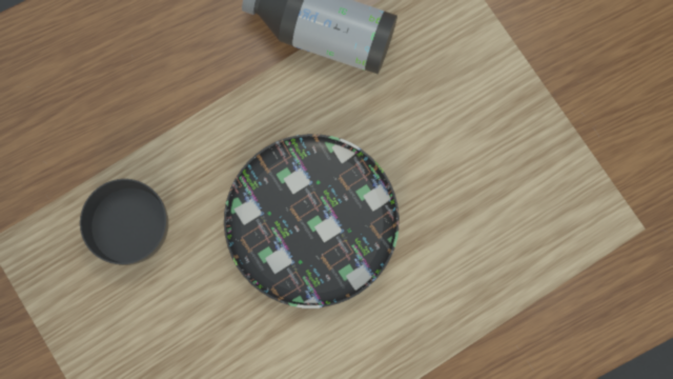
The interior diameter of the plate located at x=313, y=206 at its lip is 7.2 inches.
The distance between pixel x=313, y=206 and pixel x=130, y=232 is 7.9 inches.
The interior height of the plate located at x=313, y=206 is 0.7 inches.
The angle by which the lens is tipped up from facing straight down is 10°.
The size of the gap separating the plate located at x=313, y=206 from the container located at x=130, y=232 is 2.3 inches.
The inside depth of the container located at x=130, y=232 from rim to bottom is 1.3 inches.
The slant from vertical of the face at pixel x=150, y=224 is 90°.
